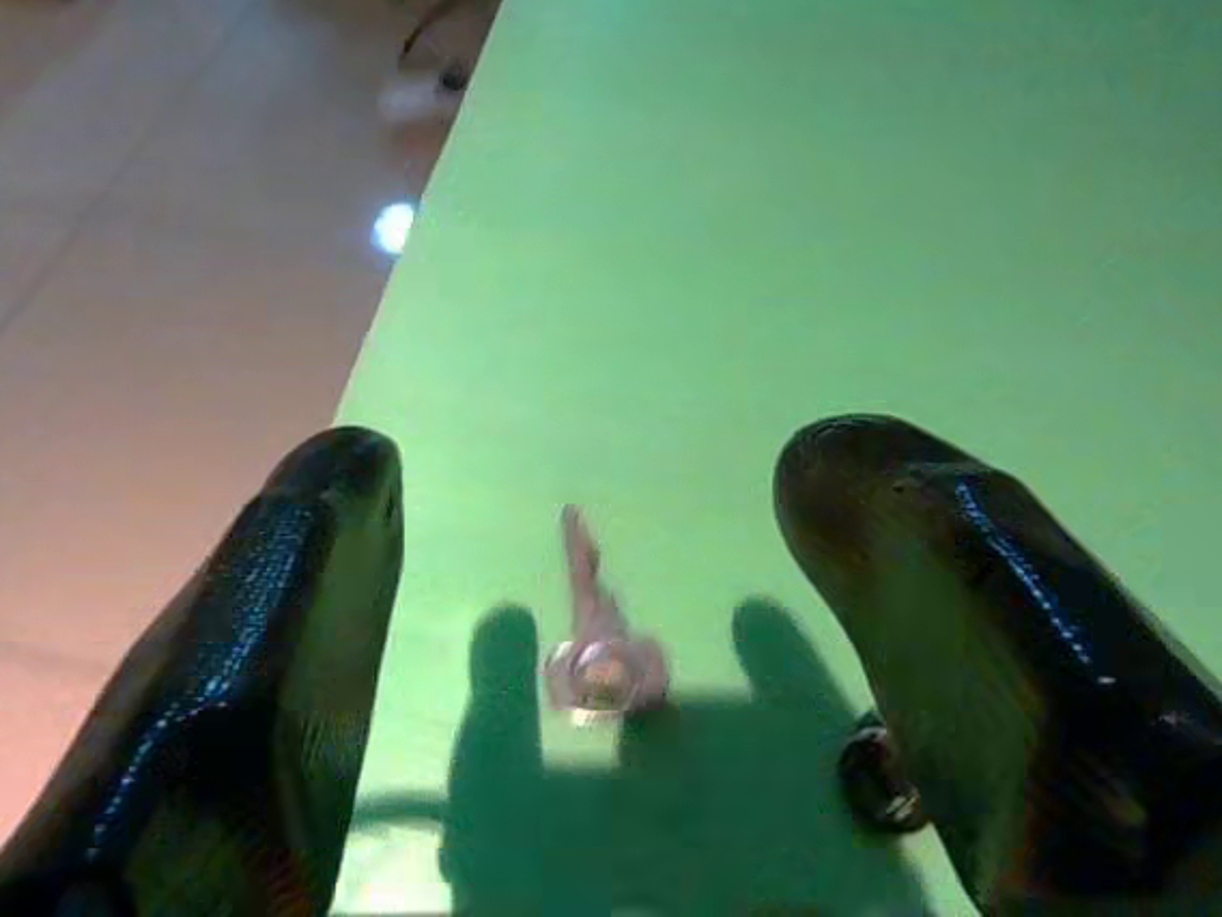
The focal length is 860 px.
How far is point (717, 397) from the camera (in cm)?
23.1
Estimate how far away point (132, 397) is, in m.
0.871
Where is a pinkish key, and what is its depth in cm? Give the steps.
Position in the image: (607, 670)
Edge pixels: (569, 506), (615, 716)
Apparent size = √((615 − 569)² + (716 − 506)²) = 215 px
Real size ≈ 5.0 cm
Depth = focal length × real size / apparent size = 860 × 5.0 / 215 = 20.0 cm
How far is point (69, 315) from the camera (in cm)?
92.3
